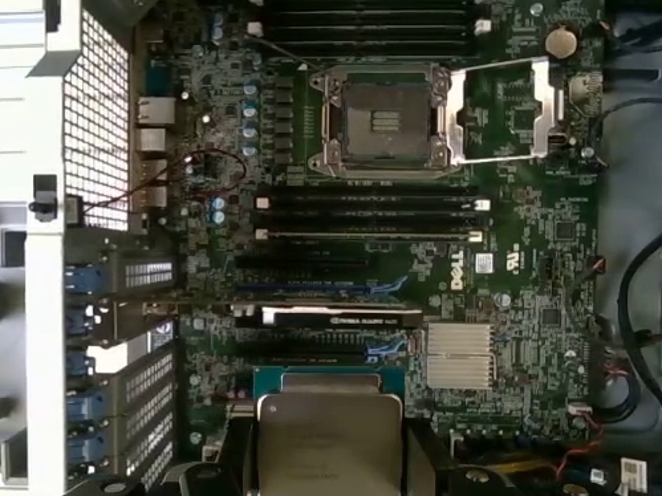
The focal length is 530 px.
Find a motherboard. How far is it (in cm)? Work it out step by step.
Pixel: (372, 196)
Edges: (150, 225), (596, 217)
Size in the image = √((596 − 150)² + (225 − 217)²) = 446 px
True size ≈ 30.2 cm
Depth = focal length × true size / size in the image = 530 × 30.2 / 446 = 35.9 cm
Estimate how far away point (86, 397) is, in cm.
24.9
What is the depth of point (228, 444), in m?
0.137
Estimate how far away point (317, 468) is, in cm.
15.7
